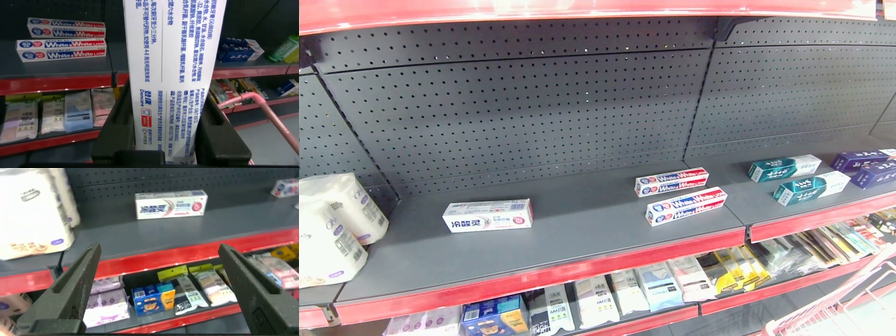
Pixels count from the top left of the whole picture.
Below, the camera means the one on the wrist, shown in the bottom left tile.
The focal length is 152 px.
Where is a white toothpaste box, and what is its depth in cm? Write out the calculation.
Pixel: (171, 204)
Opposite edges: (136, 206), (206, 202)
Apparent size = √((206 − 136)² + (206 − 202)²) = 70 px
True size ≈ 19.7 cm
Depth = focal length × true size ÷ apparent size = 152 × 19.7 ÷ 70 = 42.8 cm
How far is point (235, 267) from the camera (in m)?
0.102
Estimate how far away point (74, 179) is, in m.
0.491
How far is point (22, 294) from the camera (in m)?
0.628
